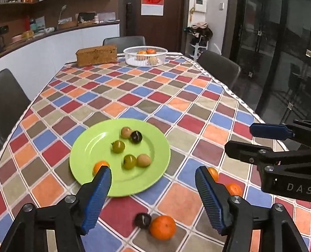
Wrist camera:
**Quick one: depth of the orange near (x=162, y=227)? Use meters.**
0.196 meters

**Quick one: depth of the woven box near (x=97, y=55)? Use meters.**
0.832 meters

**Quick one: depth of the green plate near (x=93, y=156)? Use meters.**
0.326 meters

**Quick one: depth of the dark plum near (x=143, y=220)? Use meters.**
0.212 meters

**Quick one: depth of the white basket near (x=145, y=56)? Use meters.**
0.764 meters

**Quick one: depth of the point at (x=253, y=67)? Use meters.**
1.420 meters

